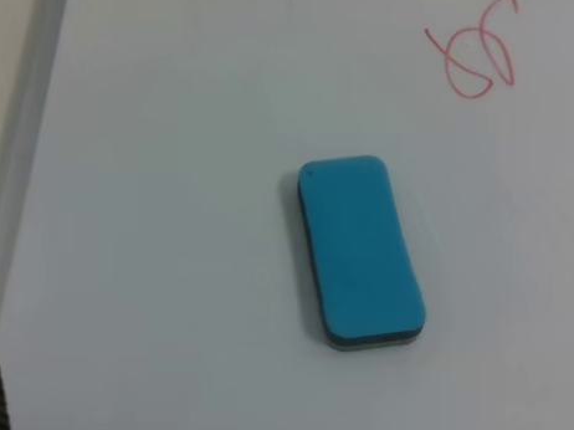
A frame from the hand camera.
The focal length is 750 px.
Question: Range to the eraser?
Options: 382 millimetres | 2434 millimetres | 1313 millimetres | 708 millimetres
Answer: 382 millimetres

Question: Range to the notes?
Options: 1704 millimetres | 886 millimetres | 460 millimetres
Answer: 460 millimetres

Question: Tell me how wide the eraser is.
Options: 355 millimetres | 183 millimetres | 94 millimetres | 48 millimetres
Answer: 48 millimetres

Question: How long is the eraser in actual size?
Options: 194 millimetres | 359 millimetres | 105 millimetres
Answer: 105 millimetres

